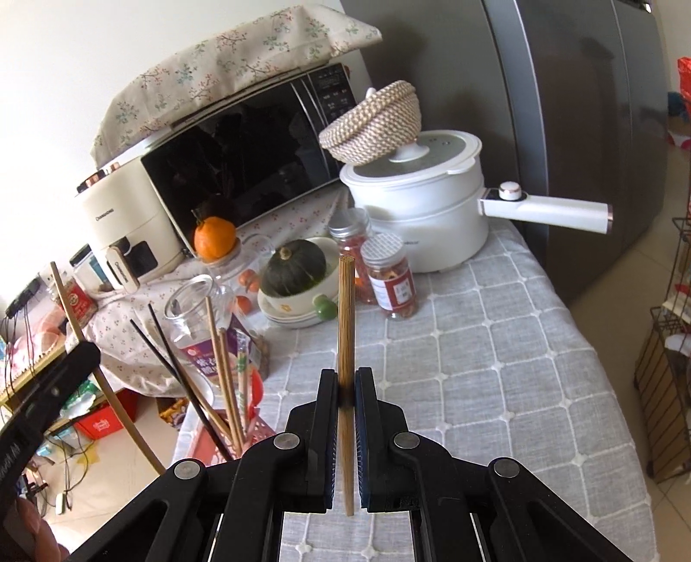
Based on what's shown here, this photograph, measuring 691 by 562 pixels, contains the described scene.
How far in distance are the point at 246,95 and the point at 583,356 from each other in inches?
27.49

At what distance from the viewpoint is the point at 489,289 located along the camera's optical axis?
0.446 meters

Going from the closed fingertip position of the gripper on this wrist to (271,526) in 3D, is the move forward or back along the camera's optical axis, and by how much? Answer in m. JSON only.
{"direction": "back", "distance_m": 0.078}

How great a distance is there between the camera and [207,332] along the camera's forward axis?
0.390m

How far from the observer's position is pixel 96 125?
61.0 centimetres

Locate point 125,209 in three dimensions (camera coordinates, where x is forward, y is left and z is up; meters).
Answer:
(0.574, 0.500, 0.184)

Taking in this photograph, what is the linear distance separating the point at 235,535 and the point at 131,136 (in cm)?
62.1

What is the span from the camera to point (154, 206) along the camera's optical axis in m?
0.633

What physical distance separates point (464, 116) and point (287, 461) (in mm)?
688

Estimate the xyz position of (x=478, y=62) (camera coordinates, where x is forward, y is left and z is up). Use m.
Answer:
(0.430, -0.239, 0.415)

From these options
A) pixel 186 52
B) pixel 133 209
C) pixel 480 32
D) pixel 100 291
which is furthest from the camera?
pixel 100 291

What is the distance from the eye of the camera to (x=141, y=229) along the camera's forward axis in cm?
61.2

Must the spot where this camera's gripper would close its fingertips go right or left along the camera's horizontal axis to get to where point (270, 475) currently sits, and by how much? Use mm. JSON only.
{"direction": "left", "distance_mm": 19}

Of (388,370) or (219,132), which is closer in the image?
(388,370)

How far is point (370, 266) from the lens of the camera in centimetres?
41.4

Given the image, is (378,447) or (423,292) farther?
(423,292)

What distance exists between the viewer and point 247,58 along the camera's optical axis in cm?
45.4

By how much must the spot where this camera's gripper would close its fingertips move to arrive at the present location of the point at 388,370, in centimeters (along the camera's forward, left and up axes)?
(27.9, -5.3, -6.9)

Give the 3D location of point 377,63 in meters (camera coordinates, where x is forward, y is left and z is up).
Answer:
(0.704, -0.083, 0.619)

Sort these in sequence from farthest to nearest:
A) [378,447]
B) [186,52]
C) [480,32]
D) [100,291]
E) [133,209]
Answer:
[100,291] → [133,209] → [186,52] → [480,32] → [378,447]

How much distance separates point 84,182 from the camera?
556mm

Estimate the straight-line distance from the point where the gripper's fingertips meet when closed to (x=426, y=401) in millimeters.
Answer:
261

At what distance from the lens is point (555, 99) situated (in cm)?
37.6

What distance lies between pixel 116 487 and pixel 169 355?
904 millimetres

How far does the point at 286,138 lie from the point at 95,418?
1.118 metres

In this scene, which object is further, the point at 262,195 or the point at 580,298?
the point at 580,298

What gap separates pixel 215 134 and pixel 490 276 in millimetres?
560
